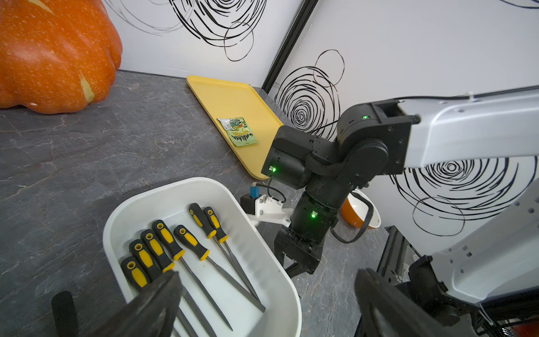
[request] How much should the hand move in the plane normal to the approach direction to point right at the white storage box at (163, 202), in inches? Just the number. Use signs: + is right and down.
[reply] (-6.0, 3.0)
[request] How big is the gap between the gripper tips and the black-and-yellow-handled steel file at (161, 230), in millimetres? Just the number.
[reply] 232
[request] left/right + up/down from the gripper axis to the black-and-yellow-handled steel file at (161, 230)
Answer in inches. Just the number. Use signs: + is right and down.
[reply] (-5.9, 4.1)
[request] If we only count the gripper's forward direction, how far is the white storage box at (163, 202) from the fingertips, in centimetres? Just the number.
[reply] 16.3
